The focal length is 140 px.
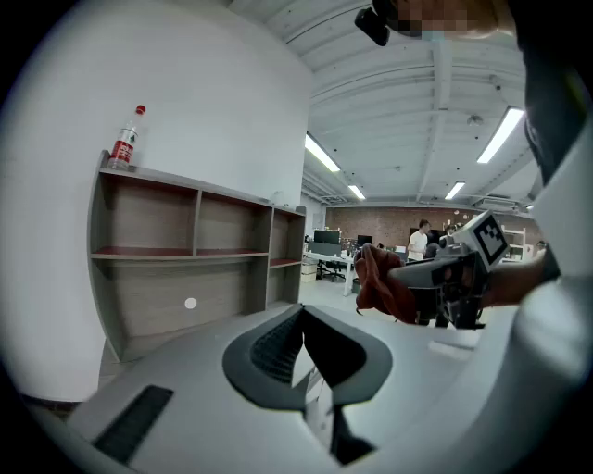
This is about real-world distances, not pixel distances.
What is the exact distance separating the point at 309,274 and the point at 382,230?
11.056 ft

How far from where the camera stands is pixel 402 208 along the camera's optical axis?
4.501 metres

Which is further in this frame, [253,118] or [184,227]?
[253,118]

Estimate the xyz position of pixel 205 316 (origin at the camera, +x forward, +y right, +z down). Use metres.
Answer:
(0.504, -0.415, 0.358)

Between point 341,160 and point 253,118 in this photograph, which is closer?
point 253,118

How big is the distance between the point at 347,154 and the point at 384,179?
1.645 m

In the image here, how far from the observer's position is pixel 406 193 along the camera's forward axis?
3.926 m

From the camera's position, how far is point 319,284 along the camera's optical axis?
10.315 feet

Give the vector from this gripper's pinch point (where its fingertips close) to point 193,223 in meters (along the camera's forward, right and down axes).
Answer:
(0.269, -0.340, -0.093)

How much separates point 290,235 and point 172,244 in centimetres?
61.7

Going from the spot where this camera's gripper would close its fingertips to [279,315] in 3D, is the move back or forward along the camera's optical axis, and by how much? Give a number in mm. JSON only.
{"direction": "back", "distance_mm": 23}

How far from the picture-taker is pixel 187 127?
381 millimetres

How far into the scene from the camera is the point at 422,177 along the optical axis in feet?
9.541

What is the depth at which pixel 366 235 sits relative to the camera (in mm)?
4881

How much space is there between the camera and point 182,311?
16.95 inches

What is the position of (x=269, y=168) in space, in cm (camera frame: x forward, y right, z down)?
(73.4, -16.6, -38.4)

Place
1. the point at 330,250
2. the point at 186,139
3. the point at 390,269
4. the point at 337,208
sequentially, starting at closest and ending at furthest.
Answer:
the point at 390,269
the point at 186,139
the point at 330,250
the point at 337,208

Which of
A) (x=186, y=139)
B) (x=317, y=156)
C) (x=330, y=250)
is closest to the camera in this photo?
(x=186, y=139)

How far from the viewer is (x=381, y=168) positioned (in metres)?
3.070

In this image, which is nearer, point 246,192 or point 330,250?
point 246,192

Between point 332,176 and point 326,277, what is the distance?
2.883m

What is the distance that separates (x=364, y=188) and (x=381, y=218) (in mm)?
1301

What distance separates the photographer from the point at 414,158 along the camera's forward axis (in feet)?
7.611

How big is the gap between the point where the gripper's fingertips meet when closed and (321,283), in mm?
3349

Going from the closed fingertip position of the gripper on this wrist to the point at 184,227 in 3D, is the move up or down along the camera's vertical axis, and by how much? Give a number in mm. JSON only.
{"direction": "up", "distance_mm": 86}

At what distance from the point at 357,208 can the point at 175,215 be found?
5.448 m

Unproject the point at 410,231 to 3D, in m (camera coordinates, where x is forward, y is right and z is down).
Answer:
(4.304, 4.099, -0.150)
